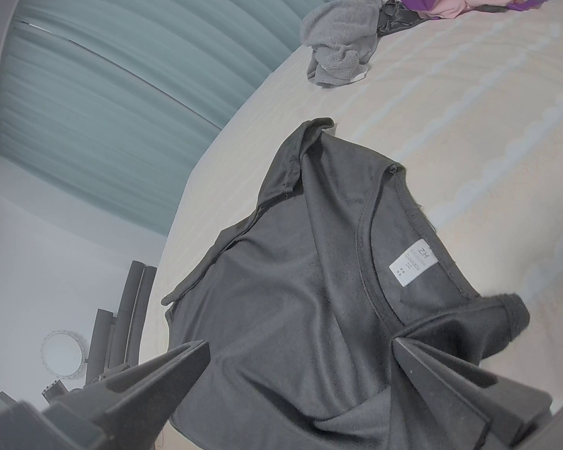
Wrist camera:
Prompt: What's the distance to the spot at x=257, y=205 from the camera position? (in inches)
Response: 11.6

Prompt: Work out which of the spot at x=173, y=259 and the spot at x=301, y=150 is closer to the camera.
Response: spot at x=301, y=150

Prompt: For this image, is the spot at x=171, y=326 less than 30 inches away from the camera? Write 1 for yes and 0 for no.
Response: 1

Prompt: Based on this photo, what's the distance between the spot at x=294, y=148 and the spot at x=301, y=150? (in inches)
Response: 0.4

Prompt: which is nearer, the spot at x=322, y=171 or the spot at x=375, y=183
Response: spot at x=375, y=183

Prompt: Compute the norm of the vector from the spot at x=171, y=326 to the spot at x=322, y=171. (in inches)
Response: 19.2

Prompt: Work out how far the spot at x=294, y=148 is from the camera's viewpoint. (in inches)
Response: 9.9

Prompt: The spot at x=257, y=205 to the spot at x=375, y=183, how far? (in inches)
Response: 6.7

